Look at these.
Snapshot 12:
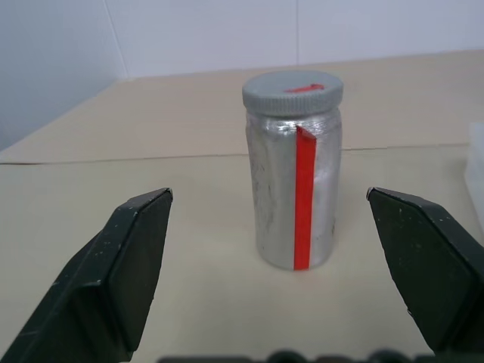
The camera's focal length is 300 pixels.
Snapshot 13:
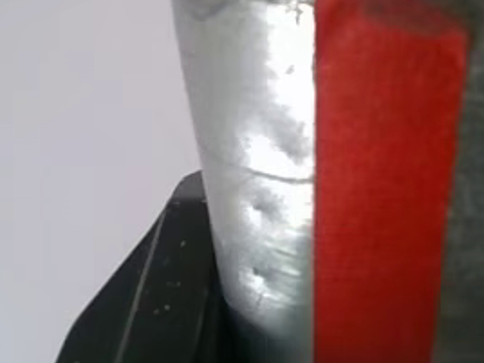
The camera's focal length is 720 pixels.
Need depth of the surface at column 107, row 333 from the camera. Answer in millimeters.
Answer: 67 millimeters
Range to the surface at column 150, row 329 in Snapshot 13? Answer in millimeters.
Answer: 65 millimeters
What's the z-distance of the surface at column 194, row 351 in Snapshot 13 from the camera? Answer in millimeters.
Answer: 63 millimeters
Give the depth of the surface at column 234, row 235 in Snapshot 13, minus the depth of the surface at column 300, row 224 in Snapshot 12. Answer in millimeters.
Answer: -100 millimeters
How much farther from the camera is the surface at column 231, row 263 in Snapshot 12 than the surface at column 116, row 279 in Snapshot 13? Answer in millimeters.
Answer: 119 millimeters
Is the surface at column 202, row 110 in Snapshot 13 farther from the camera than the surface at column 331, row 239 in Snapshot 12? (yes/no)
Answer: No
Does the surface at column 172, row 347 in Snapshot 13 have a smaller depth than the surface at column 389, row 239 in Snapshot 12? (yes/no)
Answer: Yes
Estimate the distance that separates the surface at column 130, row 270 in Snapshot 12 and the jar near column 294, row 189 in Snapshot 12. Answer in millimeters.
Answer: 103 millimeters
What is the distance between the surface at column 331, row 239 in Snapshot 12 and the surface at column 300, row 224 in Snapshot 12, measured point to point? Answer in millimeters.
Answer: 32 millimeters
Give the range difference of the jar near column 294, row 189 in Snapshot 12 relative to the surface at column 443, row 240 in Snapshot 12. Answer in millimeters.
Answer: 87 millimeters
